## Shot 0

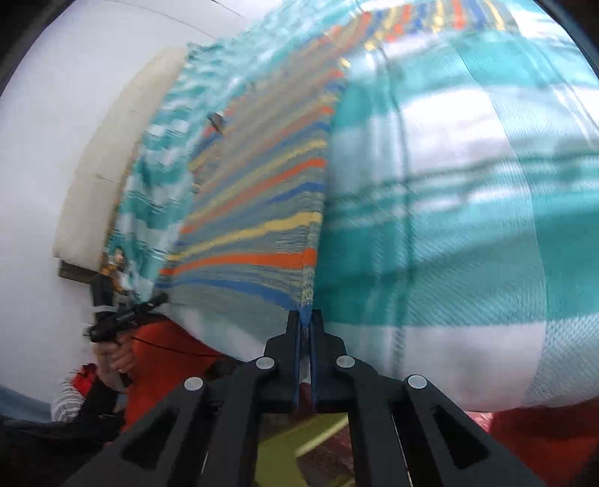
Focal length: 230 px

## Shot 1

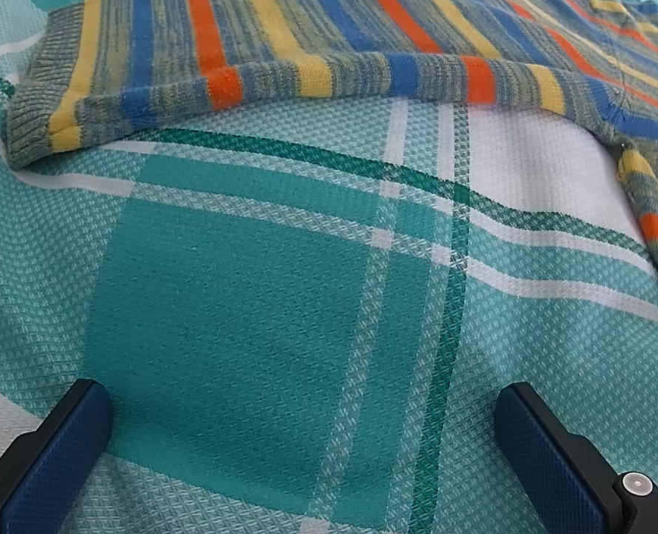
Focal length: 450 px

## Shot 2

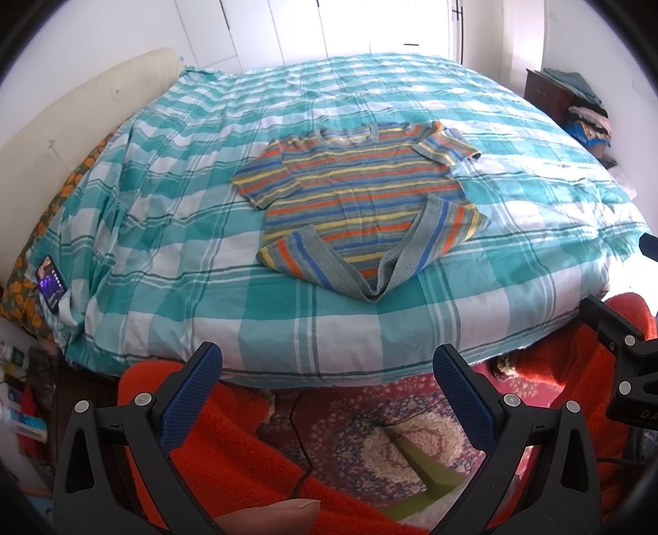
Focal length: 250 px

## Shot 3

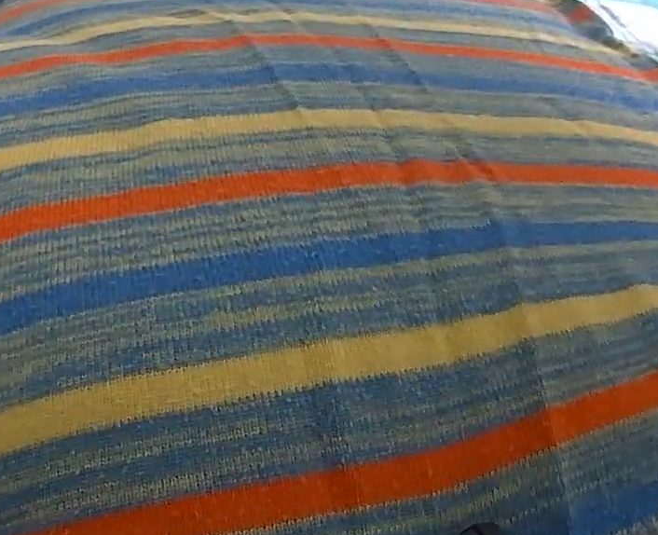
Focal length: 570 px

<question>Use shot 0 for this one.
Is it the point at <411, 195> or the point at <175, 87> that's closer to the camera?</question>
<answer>I'd say the point at <411, 195>.</answer>
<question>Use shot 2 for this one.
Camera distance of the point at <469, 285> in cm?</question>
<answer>Roughly 36.8 cm.</answer>
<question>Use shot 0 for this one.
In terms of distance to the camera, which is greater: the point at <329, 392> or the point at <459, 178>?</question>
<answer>That's the point at <459, 178>.</answer>
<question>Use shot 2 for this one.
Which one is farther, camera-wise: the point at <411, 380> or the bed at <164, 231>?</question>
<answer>The point at <411, 380>.</answer>
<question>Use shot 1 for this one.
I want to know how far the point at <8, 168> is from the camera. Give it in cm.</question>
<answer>Approximately 12.6 cm.</answer>
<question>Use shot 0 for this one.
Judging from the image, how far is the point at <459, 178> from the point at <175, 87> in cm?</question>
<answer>Just about 153.0 cm.</answer>
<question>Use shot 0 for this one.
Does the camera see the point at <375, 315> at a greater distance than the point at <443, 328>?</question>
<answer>Yes</answer>
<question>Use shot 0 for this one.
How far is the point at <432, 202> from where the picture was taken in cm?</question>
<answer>About 11.8 cm from the camera.</answer>
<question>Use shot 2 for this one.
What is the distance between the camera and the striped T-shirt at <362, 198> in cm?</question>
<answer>Roughly 52.1 cm.</answer>
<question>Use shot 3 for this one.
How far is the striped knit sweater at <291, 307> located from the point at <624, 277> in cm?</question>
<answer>Roughly 9.1 cm in a straight line.</answer>
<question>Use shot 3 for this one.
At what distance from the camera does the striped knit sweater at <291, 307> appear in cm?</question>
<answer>About 11.5 cm from the camera.</answer>
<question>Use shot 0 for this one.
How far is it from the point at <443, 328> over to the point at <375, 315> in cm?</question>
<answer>Close to 4.2 cm.</answer>
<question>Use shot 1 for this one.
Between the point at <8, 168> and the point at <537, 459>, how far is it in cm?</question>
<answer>That's roughly 17.8 cm.</answer>
